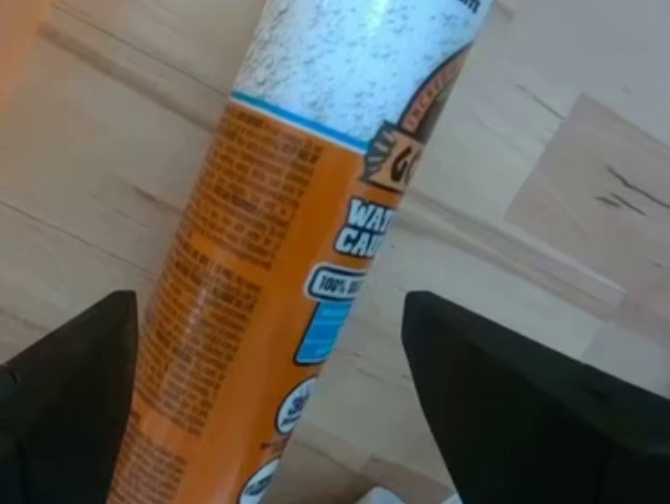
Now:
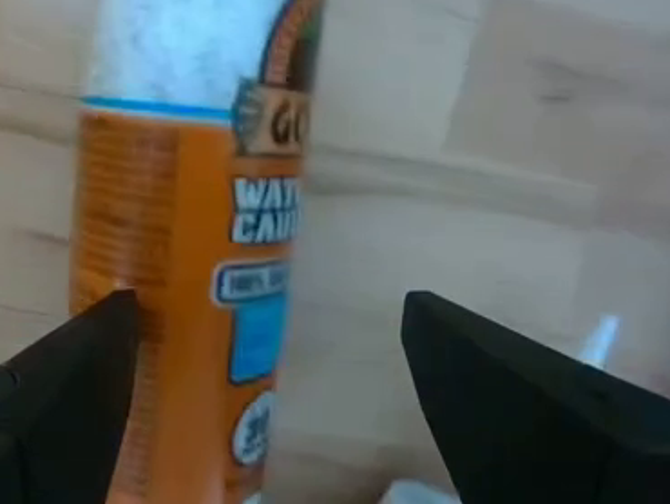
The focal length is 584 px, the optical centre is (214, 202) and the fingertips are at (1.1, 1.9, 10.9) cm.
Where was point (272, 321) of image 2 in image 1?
[338, 321]
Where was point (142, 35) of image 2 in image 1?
[315, 61]
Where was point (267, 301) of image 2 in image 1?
[341, 303]
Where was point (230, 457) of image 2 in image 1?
[273, 423]
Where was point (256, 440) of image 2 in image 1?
[294, 415]
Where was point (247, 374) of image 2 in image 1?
[306, 358]
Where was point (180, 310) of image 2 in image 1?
[273, 292]
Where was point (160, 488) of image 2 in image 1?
[212, 433]
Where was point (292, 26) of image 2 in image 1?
[434, 89]
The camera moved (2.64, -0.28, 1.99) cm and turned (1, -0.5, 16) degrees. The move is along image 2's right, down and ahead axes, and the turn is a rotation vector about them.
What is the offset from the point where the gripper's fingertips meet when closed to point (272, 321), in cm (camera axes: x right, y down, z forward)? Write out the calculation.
Match in image 1: (338, 321)
Lens distortion: small
Corrected for the turn = (338, 321) rotated by (-1, 0.5, -16) degrees = (373, 292)
Disparity in x = 373 - 272 = 101 px
Pixels from centre = 373 - 214 = 159 px
Depth = (focal length * move right - pixels from centre * move ahead) / disparity = (584 * 2.64 - 159 * 1.99) / 101 = (1541.76 - 316.41) / 101 = 1225.35 / 101 = 12.1 cm
Right of the camera = (x - centre x) * depth / focal length = (272 - 214) * 12.1 / 584 = 1.2 cm
Down from the camera = (y - centre y) * depth / focal length = (321 - 202) * 12.1 / 584 = 2.5 cm
From the fingertips = (right, down, depth) - fingertips = (1.2, 2.5, 12.1) - (1.1, 1.9, 10.9) = (0.1, 0.6, 1.2) cm
If I closed now, would that point be between the fingertips? maybe
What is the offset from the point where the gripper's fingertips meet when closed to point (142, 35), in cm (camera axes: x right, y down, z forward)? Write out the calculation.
Match in image 1: (315, 61)
Lens distortion: small
Corrected for the turn = (315, 61) rotated by (-1, 0.5, -16) degrees = (278, 48)
Disparity in x = 278 - 142 = 136 px
Pixels from centre = 278 - 214 = 64 px
Depth = (focal length * move right - pixels from centre * move ahead) / disparity = (584 * 2.64 - 64 * 1.99) / 136 = (1541.76 - 127.36) / 136 = 1414.4 / 136 = 10.4 cm
Right of the camera = (x - centre x) * depth / focal length = (142 - 214) * 10.4 / 584 = -1.3 cm
Down from the camera = (y - centre y) * depth / focal length = (35 - 202) * 10.4 / 584 = -3.0 cm
From the fingertips = (right, down, depth) - fingertips = (-1.3, -3.0, 10.4) - (1.1, 1.9, 10.9) = (-2.4, -4.9, -0.5) cm
If I closed now, would that point be between the fingertips? no
